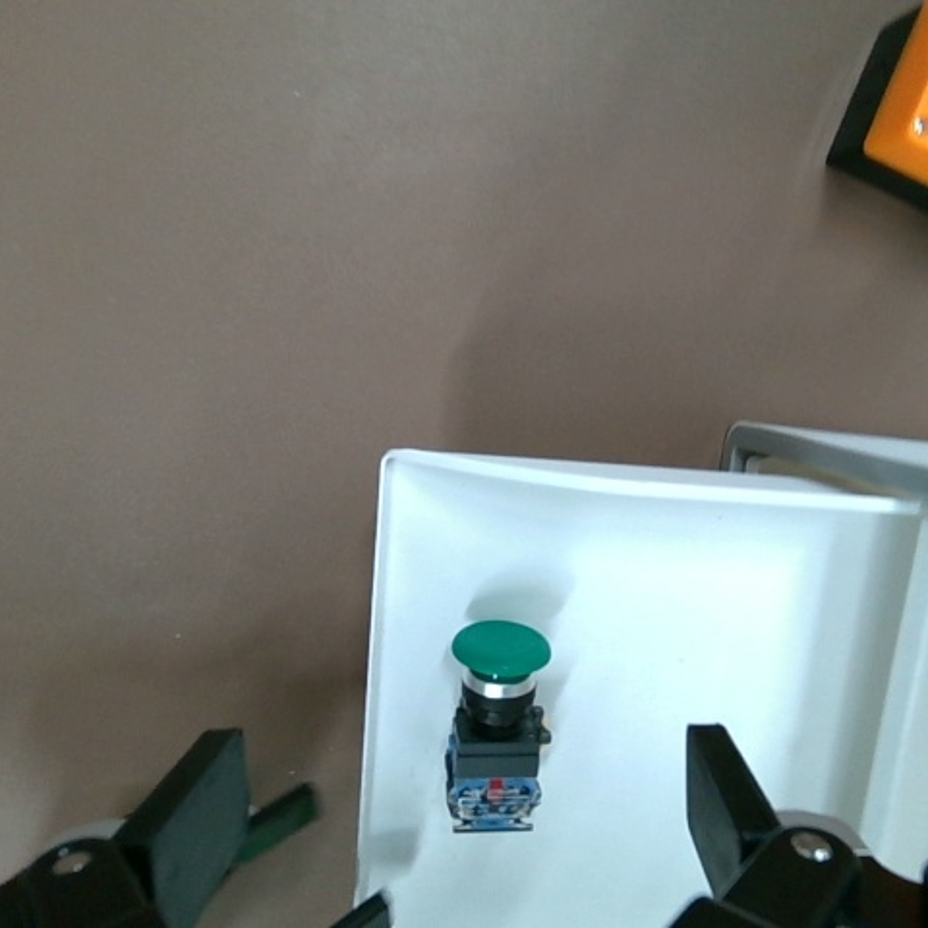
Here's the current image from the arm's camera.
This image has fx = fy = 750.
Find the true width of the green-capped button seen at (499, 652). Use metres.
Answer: 0.037
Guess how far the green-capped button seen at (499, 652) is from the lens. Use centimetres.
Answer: 28.7
